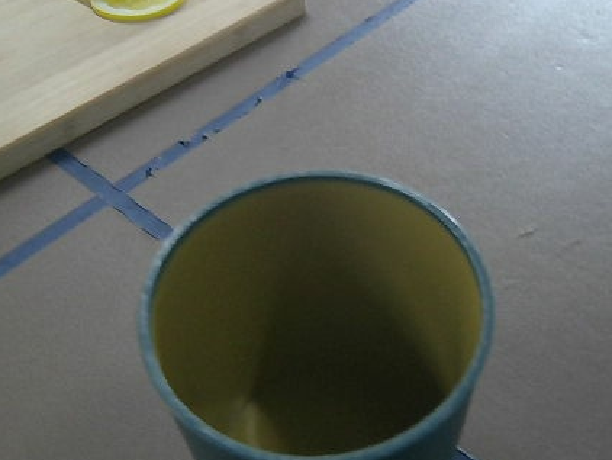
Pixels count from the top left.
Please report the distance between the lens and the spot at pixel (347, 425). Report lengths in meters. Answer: approx. 0.231 m
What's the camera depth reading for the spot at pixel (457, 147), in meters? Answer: approx. 0.334 m
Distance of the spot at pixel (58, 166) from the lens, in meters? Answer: approx. 0.340 m
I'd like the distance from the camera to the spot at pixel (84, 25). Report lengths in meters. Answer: approx. 0.407 m
